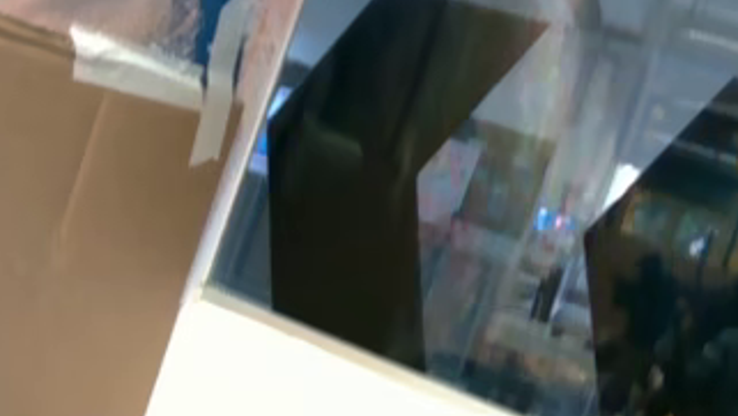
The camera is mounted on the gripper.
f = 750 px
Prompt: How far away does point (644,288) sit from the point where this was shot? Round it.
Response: ~78 cm

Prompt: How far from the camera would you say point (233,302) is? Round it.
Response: ~94 cm

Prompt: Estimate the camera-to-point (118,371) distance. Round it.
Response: ~86 cm

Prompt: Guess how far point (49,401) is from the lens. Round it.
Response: ~78 cm

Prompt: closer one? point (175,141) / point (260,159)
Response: Point (175,141)

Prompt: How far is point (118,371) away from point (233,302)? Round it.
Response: ~15 cm

